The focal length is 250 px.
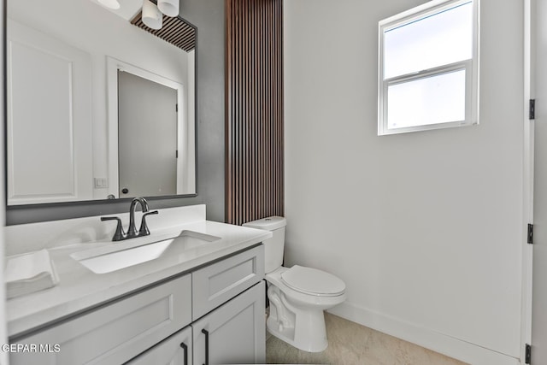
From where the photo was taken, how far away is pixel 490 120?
4.85 ft

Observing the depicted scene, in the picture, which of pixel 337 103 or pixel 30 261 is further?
pixel 337 103

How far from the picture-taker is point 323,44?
2076 millimetres

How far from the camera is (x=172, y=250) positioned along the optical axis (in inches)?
49.7

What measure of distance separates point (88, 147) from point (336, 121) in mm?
1656

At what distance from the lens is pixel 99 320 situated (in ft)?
2.30

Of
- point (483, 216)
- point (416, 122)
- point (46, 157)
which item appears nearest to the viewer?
point (46, 157)

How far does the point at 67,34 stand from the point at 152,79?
0.38 metres

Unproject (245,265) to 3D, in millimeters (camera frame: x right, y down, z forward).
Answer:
(-133, 396, 1188)

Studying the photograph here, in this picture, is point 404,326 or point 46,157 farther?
point 404,326

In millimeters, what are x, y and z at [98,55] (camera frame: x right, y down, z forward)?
(-821, -594, 1170)

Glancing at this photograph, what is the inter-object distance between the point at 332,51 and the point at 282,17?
65 centimetres

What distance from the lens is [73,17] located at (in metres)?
1.10

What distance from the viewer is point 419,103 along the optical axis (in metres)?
1.77

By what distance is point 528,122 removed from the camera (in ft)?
4.43

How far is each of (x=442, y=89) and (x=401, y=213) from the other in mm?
881

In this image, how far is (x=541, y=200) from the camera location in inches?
47.6

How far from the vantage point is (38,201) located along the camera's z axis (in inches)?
40.0

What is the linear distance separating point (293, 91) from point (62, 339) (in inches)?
85.0

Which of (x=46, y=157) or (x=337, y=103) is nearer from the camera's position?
(x=46, y=157)

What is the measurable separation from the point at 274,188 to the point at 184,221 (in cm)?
92

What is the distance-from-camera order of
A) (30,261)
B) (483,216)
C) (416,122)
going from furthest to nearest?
(416,122)
(483,216)
(30,261)

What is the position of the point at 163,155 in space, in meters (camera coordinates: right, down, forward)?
(-0.64, -0.16, 1.45)
